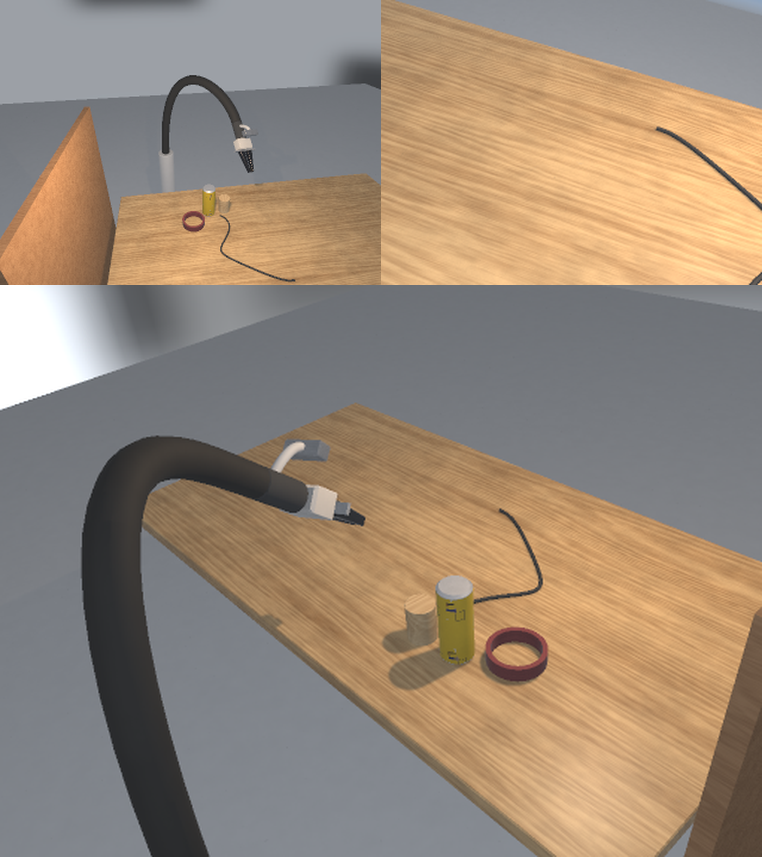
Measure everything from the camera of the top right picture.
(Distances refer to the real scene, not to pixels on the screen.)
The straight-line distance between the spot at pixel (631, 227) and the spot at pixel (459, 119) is 298 millimetres.
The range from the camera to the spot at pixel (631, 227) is 363 millimetres.
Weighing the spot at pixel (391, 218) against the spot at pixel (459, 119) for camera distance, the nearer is the spot at pixel (391, 218).
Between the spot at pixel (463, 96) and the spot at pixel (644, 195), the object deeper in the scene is the spot at pixel (463, 96).
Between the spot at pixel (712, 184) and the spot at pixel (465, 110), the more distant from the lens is the spot at pixel (465, 110).
